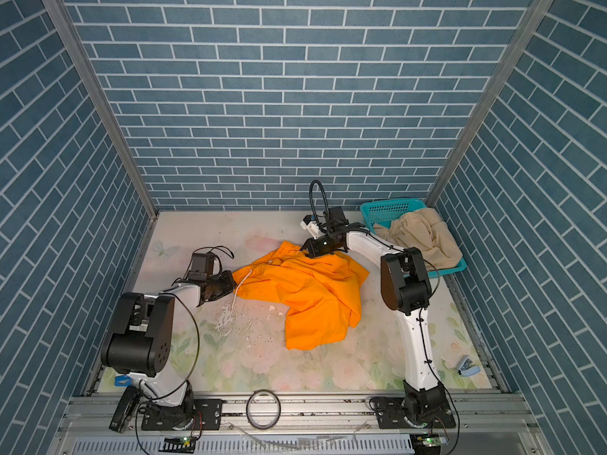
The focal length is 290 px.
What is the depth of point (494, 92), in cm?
87.2
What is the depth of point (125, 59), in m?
0.830
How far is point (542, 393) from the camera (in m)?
0.718
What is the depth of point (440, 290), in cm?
100.3
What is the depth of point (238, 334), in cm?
90.0
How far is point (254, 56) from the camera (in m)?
0.814
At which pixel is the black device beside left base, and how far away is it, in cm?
(119, 421), 71.3 cm
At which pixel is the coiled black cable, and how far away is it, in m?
(252, 422), 0.733 m
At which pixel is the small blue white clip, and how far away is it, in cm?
(467, 369), 80.9 cm
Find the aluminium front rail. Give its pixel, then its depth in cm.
(297, 431), 73.4 cm
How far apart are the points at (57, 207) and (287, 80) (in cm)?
72.9
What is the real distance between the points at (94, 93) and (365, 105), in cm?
84.7
